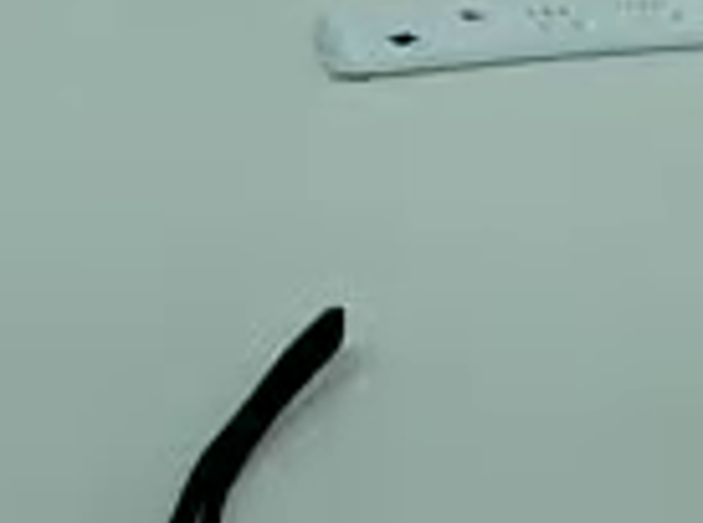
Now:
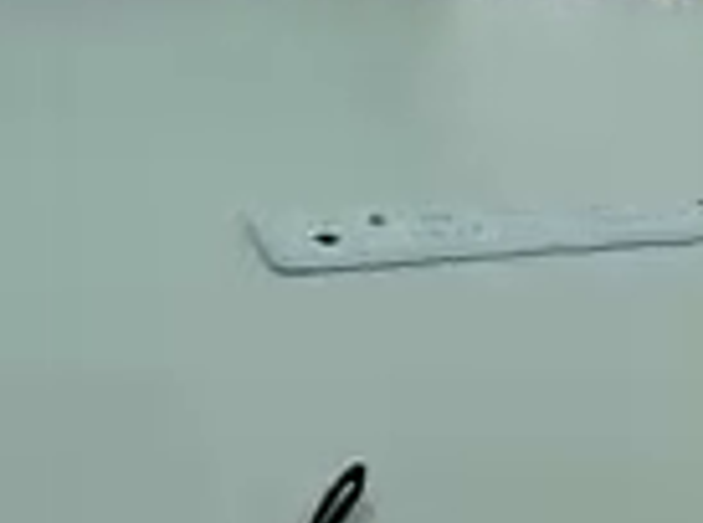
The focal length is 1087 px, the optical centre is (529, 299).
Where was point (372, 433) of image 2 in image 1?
[380, 266]
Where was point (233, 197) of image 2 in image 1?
[305, 3]
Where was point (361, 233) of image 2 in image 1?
[449, 31]
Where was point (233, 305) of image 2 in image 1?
[262, 120]
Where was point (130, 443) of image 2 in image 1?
[86, 285]
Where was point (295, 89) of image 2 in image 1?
out of view
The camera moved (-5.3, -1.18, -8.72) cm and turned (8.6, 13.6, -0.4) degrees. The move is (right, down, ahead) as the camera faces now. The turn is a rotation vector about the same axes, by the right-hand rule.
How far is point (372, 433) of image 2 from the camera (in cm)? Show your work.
In image 1: (380, 266)
Lens distortion: small
Without the rotation = (380, 266) rotated by (-8.6, -13.6, 0.4) degrees = (100, 432)
Disparity in x = 100 - 372 = -272 px
Pixels from centre = 100 - 529 = -429 px
Depth = (focal length × move right - pixels from centre × move ahead) / disparity = (1087 × (-5.3) - (-429) × (-8.72)) / (-272) = (-5761.1 - 3740.88) / (-272) = -9501.98 / (-272) = 34.9 cm
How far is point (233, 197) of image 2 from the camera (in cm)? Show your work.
In image 1: (305, 3)
Lens distortion: too large to triangulate
Depth by eye ≈ 49.7 cm
